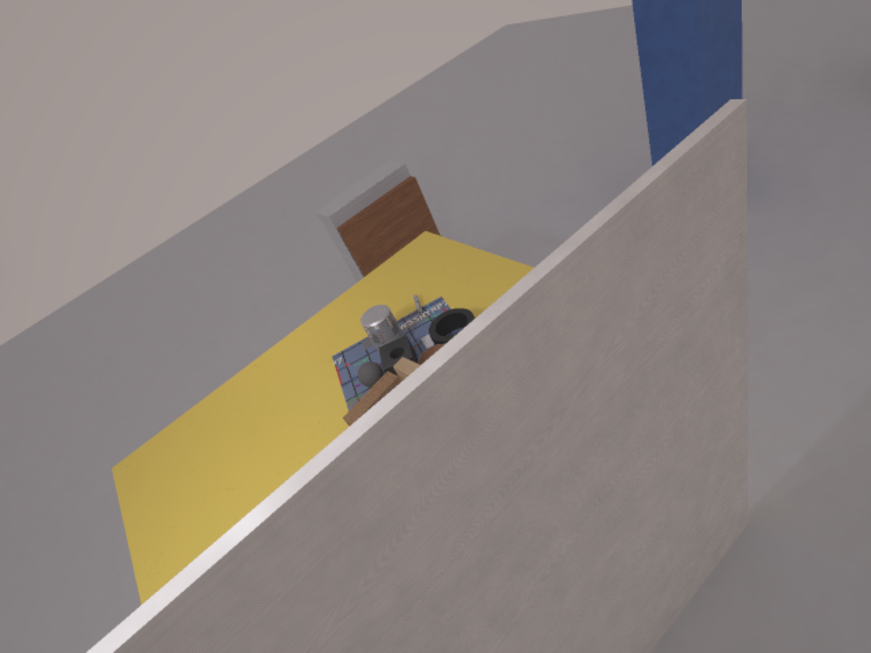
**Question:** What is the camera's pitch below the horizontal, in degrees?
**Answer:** 36

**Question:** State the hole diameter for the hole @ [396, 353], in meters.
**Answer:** 0.035

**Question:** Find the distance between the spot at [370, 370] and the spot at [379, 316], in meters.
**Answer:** 0.125

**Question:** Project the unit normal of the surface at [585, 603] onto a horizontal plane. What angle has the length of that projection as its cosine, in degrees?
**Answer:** 0

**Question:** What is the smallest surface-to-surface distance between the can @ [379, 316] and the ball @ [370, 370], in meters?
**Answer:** 0.044

